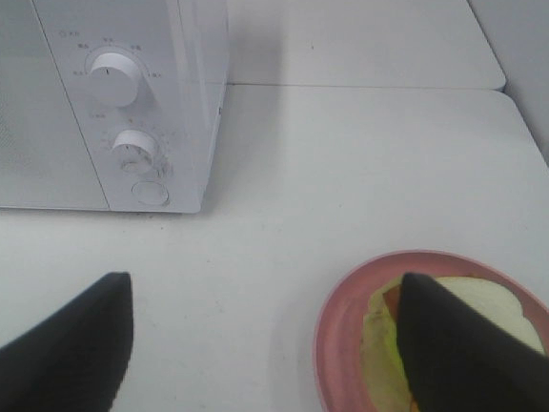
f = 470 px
Of the gripper's right or left sides in the wrist camera view, which one lacks the white sliced-bread sandwich at pixel <483, 301>?
A: left
B: right
Answer:
A: left
In a 180-degree rotated copy of this photo, is the gripper to the left of the white sliced-bread sandwich at pixel <483, 301>?
A: yes
B: no
Answer:
B: no
